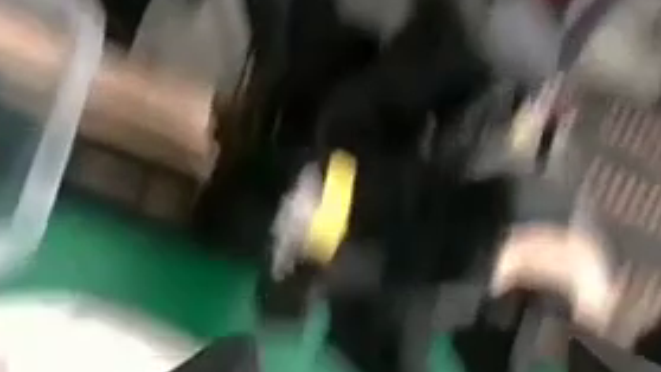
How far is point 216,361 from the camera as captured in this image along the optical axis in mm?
94

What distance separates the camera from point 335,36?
417 millimetres

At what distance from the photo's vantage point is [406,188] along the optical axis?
1.005 ft

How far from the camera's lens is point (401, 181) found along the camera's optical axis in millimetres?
306

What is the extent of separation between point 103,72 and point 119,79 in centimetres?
1.3

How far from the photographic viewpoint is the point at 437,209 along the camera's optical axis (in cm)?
30.9

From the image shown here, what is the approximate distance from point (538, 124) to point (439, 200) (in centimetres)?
7.0

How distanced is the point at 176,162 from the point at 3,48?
0.152 meters

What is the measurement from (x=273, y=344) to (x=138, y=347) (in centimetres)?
14.9

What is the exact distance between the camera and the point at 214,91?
58.7 cm

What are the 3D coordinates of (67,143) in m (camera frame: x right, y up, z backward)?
(-0.118, 0.019, -0.350)

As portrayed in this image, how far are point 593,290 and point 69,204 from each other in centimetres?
31.7

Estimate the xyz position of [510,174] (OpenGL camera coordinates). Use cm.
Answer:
(7.3, 0.4, -31.2)

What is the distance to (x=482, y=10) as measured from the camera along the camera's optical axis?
1.133ft

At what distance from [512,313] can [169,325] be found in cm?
23.3

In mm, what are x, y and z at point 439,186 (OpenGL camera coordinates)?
(43, 0, -305)

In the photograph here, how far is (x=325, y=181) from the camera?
31.6 centimetres

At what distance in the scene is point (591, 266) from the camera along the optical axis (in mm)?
355
